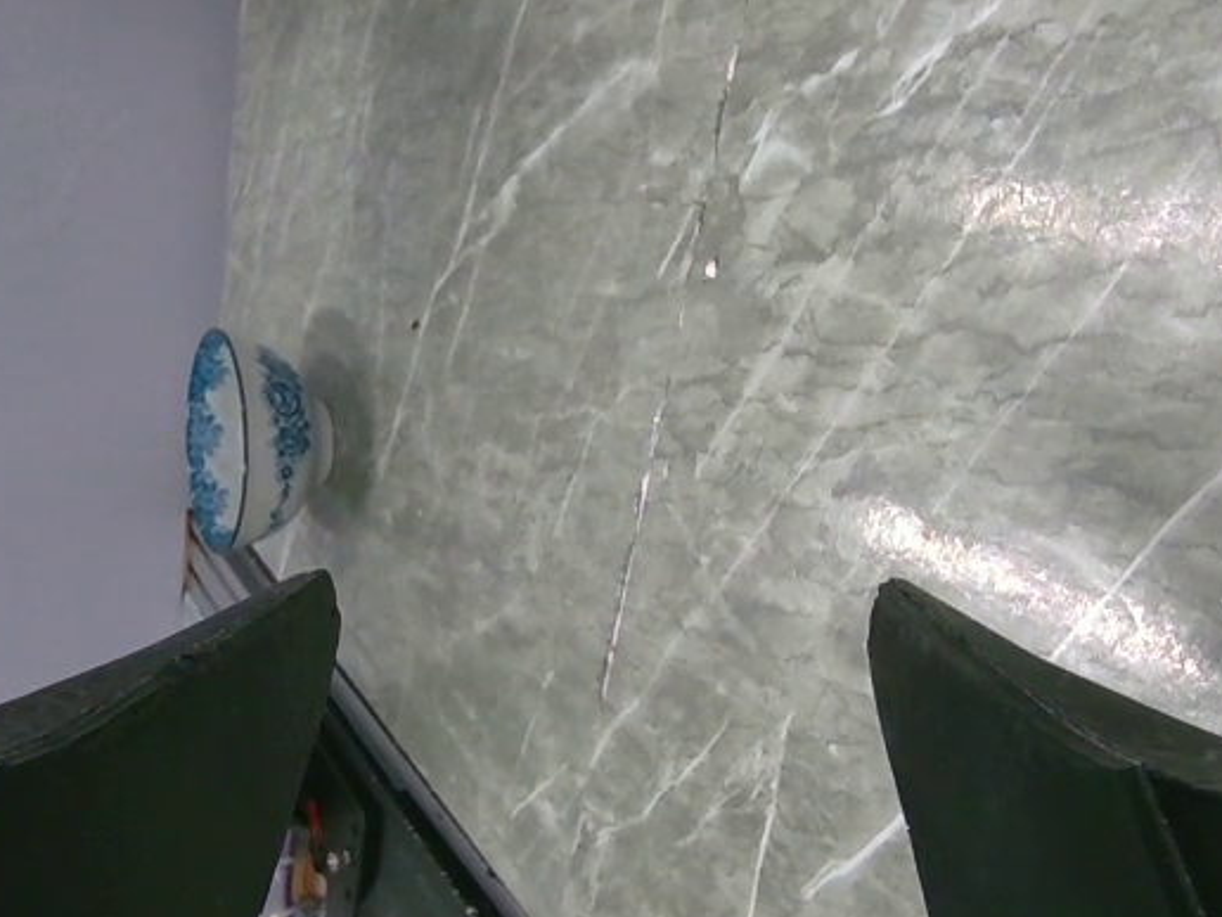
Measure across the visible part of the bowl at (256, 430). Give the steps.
Real size: about 9.8 cm
Opposite edges: (259, 344), (259, 539)
Size in pixels = 539 - 344 = 195 px
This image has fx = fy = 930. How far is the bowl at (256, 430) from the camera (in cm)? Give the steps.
Distance from the camera = focal length * real size / size in pixels = 930 * 9.8 / 195 = 46.7 cm
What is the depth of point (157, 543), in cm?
74.1
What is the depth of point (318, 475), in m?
0.499
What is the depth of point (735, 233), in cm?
26.1
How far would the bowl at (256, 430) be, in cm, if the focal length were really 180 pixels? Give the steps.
Distance from the camera = focal length * real size / size in pixels = 180 * 9.8 / 195 = 9.0 cm
